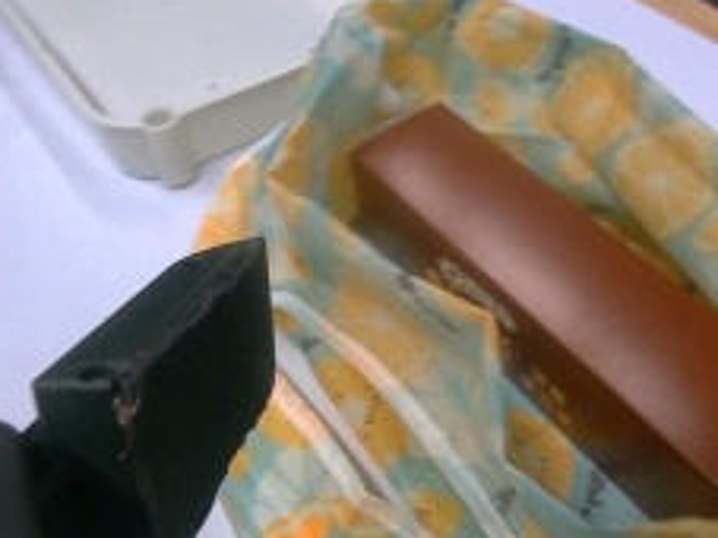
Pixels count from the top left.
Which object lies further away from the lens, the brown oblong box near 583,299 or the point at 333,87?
the point at 333,87

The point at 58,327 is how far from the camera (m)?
0.30 m

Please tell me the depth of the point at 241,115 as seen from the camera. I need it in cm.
35 cm

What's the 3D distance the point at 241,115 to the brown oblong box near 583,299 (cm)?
20 cm

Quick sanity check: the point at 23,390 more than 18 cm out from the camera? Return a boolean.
true

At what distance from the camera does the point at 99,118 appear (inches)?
13 in

